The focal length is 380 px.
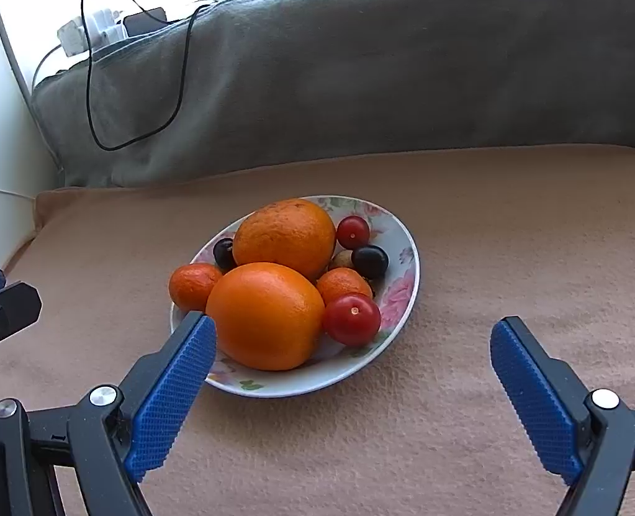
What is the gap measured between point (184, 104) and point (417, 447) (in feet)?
1.255

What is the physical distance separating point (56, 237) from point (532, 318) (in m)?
0.585

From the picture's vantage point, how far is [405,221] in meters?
0.312

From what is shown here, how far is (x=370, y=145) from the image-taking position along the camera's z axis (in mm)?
372

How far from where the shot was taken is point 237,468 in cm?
19.6

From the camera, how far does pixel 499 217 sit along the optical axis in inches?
11.17

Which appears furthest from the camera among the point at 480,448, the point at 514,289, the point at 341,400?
the point at 514,289

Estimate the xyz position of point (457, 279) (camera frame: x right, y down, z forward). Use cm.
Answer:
(9.7, 1.7, 25.7)

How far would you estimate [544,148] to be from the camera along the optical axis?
1.050ft

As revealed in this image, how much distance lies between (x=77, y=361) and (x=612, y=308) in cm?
42.7

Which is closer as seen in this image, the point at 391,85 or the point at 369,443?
the point at 369,443

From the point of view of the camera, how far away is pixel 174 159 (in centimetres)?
41.7

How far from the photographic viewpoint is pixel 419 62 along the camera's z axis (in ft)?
0.966

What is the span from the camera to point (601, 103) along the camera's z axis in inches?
10.49

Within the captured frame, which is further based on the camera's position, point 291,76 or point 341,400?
point 291,76

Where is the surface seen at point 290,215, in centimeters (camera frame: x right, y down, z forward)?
(-1.9, -2.8, 25.8)

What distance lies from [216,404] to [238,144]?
0.266 metres

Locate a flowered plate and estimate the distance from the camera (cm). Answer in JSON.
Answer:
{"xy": [398, 258], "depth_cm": 25.4}
